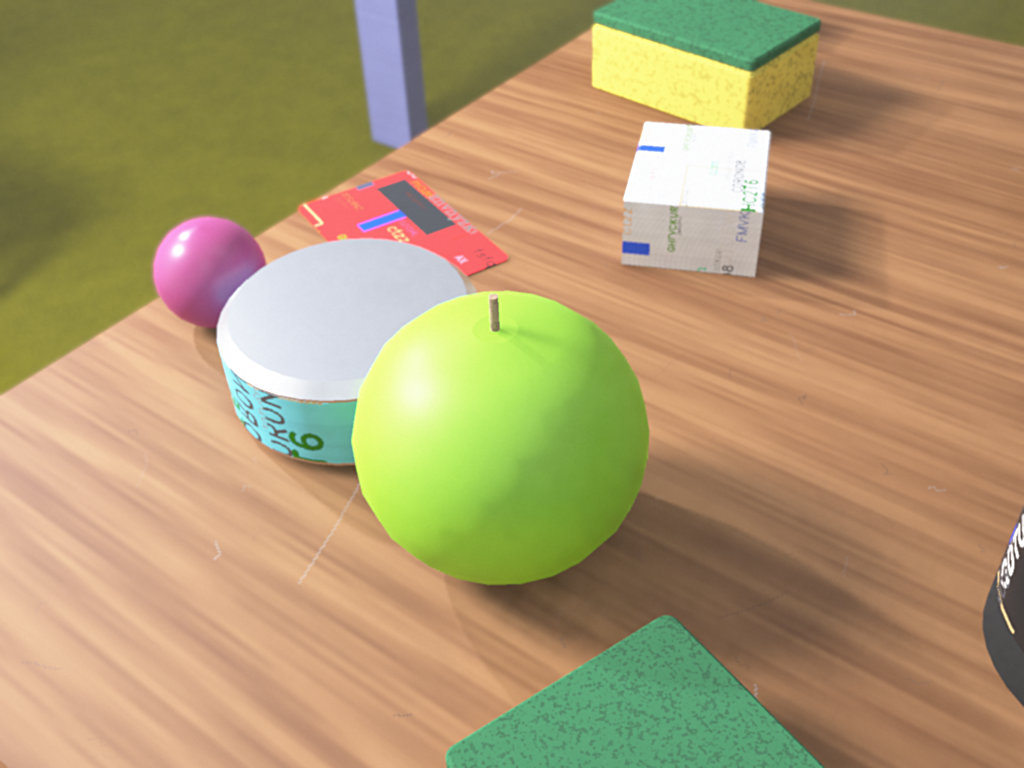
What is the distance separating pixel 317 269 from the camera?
363mm

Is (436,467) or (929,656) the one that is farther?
(929,656)

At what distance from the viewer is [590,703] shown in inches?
9.44

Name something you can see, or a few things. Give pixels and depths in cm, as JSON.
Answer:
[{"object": "sponge", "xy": [706, 58], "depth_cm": 48.2}, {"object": "ball", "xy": [205, 268], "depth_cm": 37.1}]

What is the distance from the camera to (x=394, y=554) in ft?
1.026

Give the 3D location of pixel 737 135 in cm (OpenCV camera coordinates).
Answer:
(9.1, -10.0, 43.5)

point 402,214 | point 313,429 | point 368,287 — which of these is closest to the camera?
point 313,429

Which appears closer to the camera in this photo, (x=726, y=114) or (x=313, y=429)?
(x=313, y=429)

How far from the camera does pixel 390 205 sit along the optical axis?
1.504ft

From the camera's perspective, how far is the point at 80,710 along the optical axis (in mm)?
277

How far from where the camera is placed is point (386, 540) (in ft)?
1.040

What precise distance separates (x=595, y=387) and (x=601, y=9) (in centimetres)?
30.7

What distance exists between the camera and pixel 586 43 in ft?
1.903

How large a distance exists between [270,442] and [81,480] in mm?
61

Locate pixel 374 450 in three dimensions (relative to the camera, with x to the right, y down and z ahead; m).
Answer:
(-0.035, 0.017, 0.271)

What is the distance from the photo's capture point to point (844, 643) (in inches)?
11.20

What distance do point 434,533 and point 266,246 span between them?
212 mm
